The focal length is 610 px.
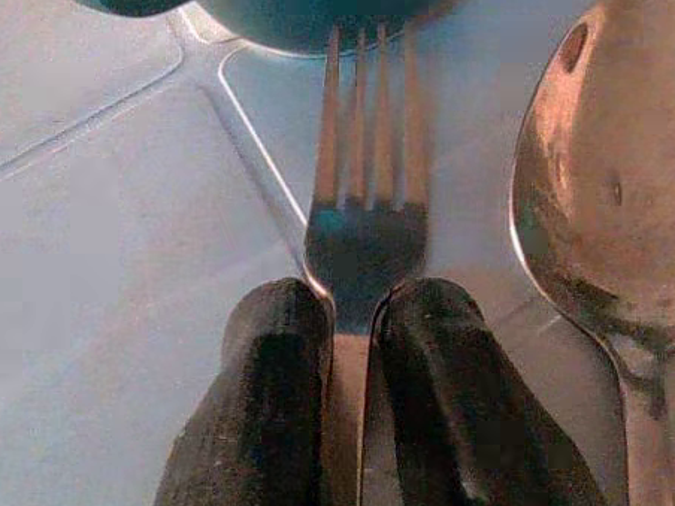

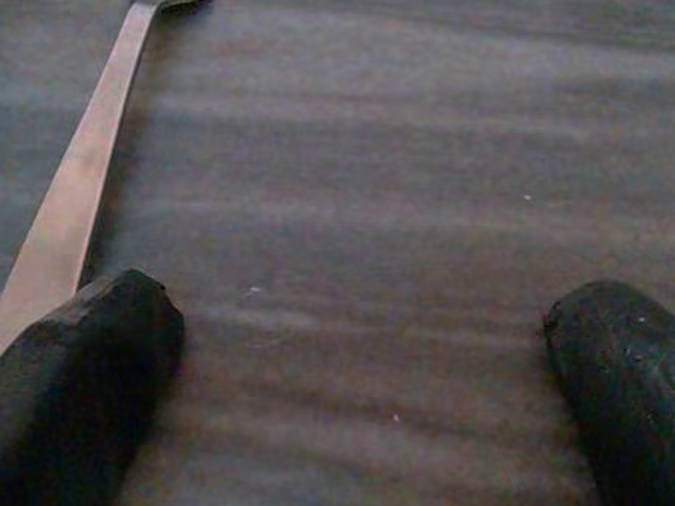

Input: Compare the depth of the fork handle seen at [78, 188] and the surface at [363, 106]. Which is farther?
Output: surface at [363, 106]
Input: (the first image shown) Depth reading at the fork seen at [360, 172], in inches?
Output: 4.7
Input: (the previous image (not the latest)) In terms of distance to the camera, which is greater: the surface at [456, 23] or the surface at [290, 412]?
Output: surface at [456, 23]
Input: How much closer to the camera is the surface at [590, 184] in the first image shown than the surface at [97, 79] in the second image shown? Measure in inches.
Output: 0.8
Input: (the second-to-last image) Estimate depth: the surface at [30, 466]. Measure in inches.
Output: 3.8
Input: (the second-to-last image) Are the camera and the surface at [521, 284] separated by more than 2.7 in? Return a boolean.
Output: True
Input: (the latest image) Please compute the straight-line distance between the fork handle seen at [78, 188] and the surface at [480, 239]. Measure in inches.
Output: 3.0
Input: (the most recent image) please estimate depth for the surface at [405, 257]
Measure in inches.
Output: 4.4
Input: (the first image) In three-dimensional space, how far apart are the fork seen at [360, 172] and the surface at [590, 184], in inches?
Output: 1.6
